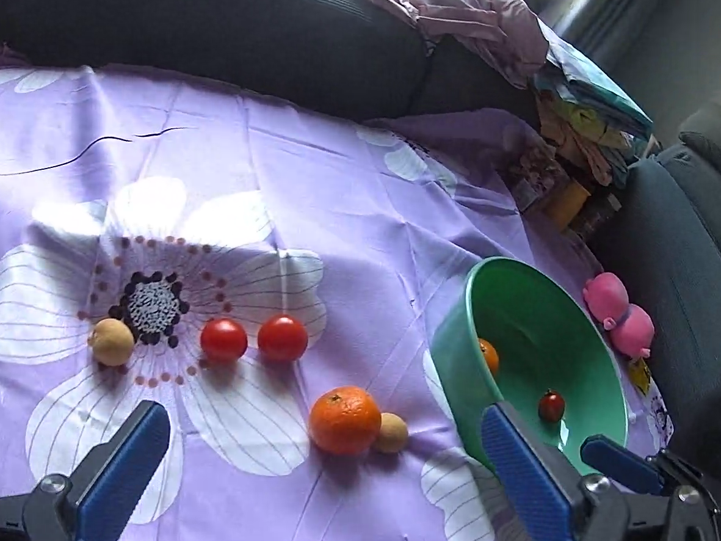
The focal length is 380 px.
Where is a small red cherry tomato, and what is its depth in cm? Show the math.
Position in the image: (282, 337)
Edges: (257, 338), (307, 338)
Size in the image = 307 - 257 = 50 px
Real size: about 3.2 cm
Distance from the camera = focal length * real size / size in the image = 380 * 3.2 / 50 = 24.3 cm
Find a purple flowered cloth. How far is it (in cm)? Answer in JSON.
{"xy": [31, 206], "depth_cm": 19.8}
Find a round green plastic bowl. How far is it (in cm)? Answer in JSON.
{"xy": [547, 343], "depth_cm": 34.8}
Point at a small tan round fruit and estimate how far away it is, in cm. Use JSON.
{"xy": [113, 341], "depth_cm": 18.5}
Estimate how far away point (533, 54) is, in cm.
49.0
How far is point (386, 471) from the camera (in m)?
0.22
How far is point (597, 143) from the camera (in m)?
0.62
